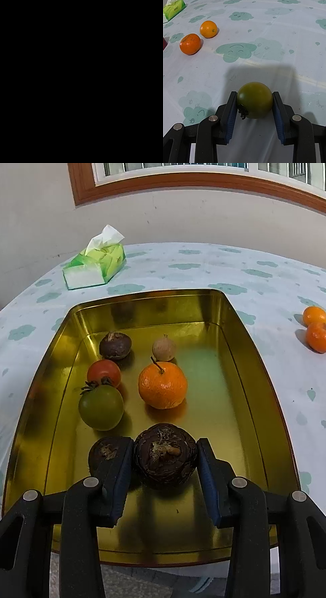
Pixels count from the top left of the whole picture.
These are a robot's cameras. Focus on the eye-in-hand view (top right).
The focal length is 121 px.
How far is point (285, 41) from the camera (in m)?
0.184
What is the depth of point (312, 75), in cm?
13.6
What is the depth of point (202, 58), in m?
0.195
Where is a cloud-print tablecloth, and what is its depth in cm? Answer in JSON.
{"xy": [314, 41], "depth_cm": 17.4}
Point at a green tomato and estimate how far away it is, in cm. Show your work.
Position in the image: (254, 100)
Endpoints: (237, 100), (273, 100)
Apparent size = 273 − 237 = 36 px
Actual size ≈ 3.2 cm
Distance = focal length × actual size / apparent size = 121 × 3.2 / 36 = 10.8 cm
